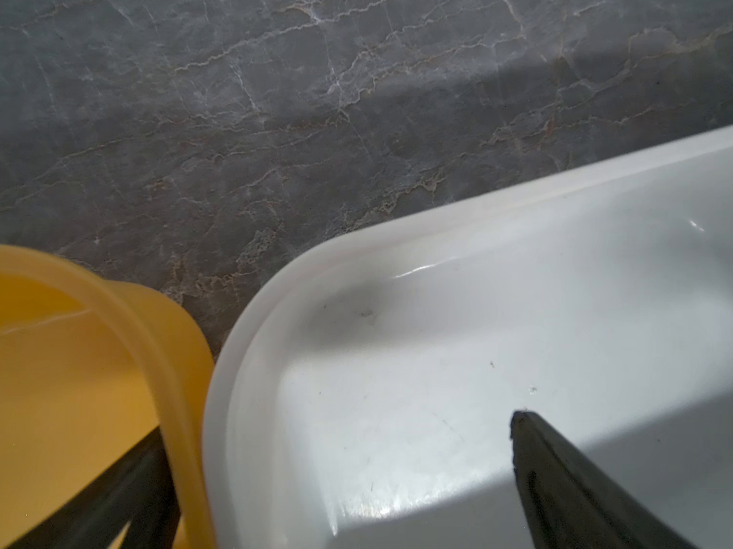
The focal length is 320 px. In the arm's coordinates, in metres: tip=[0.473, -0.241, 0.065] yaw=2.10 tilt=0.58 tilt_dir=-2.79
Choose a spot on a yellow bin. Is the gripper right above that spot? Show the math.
Yellow bin: at (26, 351)
Where the gripper would land: (334, 385)
Offset right in the picture ≈ -0.126 m
Offset up in the picture ≈ 0.017 m
Picture right, in the arm's axes = (cos(yaw), sin(yaw)) = (cos(2.10), sin(2.10)) = (-0.505, 0.863)
Picture up, in the arm's axes = (-sin(yaw), cos(yaw)) = (-0.863, -0.505)
Move = offset right * picture right + offset up * picture up = -0.126 * (-0.505, 0.863) + 0.017 * (-0.863, -0.505) = (0.049, -0.117) m
Goal = tip + move = (0.473, -0.241) + (0.049, -0.117) = (0.522, -0.358) m
Distance to move = sqrt(0.049^2 + (-0.117)^2) = 0.127 m
Lined up (within 0.02 m)? 0.127 >= 0.02, so no
